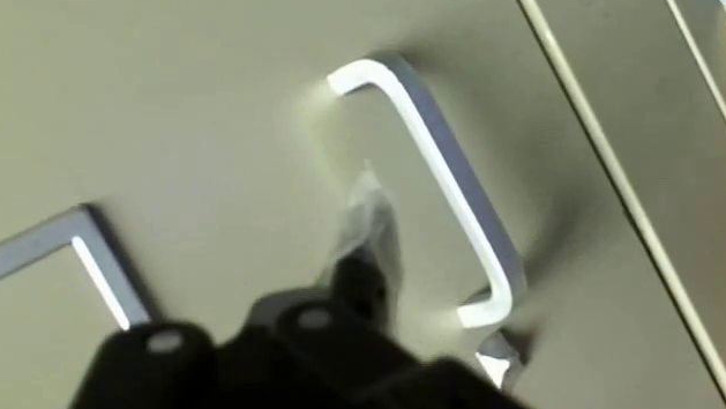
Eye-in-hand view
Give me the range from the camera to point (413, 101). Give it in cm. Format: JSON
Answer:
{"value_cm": 26.0}
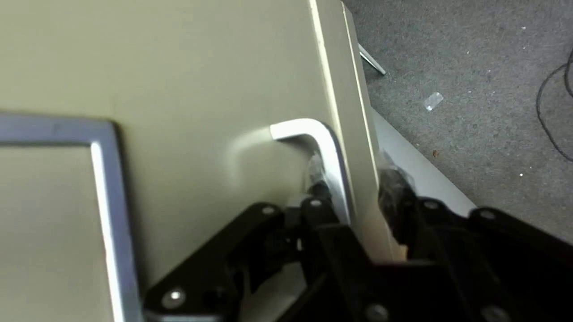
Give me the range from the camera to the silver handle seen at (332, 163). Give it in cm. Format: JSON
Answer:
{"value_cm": 15.2}
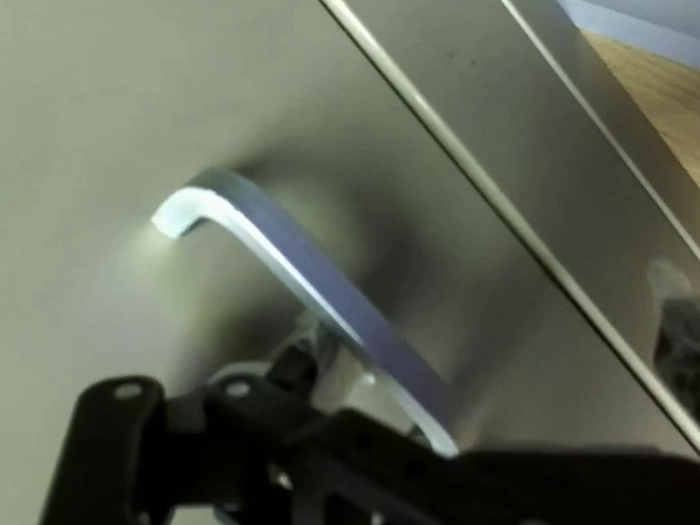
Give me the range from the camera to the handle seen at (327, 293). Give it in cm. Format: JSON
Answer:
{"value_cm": 13.3}
